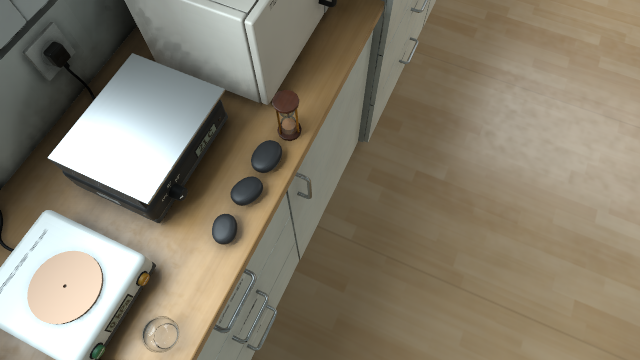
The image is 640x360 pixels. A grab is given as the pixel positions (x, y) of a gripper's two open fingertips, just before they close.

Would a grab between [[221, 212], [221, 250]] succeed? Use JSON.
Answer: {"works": true}

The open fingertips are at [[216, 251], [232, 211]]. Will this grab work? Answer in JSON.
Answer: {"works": true}

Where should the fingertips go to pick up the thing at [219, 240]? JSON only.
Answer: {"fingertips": [[208, 241], [242, 220]]}

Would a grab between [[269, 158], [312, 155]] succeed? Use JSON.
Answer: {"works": false, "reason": "finger_hits_object"}

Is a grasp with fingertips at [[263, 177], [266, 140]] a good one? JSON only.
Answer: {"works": false, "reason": "blocked"}

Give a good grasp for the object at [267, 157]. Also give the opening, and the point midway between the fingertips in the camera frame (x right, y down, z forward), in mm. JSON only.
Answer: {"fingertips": [[246, 158], [288, 158]], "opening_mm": 86, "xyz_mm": [-108, -43, 909]}

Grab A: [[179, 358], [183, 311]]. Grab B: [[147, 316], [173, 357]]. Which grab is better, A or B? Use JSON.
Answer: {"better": "B", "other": "slips"}

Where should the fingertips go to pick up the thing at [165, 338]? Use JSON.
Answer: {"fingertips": [[152, 359], [172, 311]]}

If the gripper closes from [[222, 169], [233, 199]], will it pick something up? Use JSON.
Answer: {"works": false, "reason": "finger_hits_object"}

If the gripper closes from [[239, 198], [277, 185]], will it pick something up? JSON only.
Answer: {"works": false, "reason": "finger_hits_object"}

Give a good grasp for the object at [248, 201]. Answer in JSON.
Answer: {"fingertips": [[227, 200], [267, 185]]}

